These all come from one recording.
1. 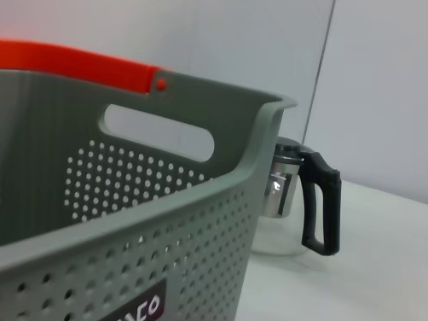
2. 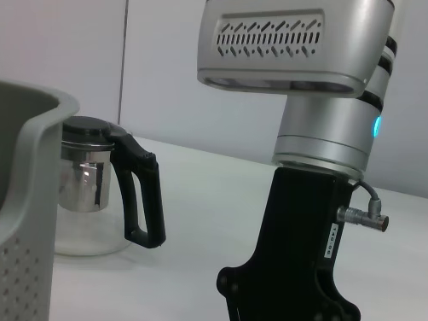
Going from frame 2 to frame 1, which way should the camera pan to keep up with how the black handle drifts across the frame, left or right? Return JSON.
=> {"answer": "right"}
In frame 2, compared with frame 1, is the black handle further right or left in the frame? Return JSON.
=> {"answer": "left"}
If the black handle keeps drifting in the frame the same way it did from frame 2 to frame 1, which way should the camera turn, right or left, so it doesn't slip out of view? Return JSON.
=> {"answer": "right"}
